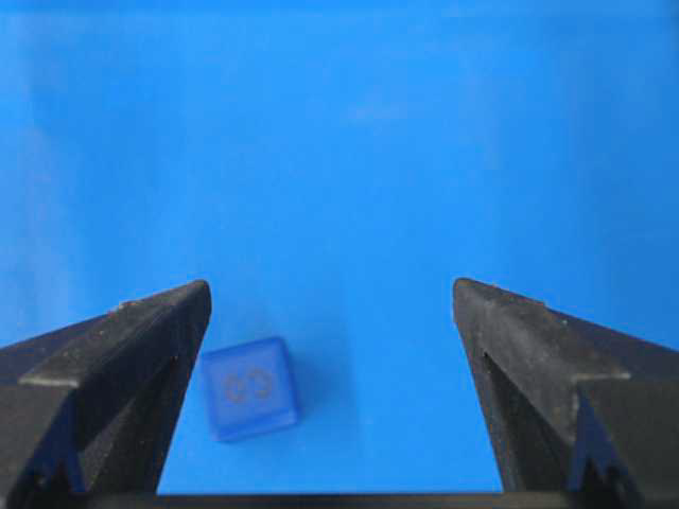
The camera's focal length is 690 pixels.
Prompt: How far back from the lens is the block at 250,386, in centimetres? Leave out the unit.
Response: 30.0

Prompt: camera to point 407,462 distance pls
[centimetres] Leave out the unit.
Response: 33.8

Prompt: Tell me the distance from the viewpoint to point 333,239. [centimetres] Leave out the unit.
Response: 36.6

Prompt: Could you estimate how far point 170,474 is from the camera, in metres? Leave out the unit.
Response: 0.327

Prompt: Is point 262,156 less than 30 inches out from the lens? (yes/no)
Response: Yes.

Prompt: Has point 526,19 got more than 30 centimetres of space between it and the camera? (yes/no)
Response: Yes.

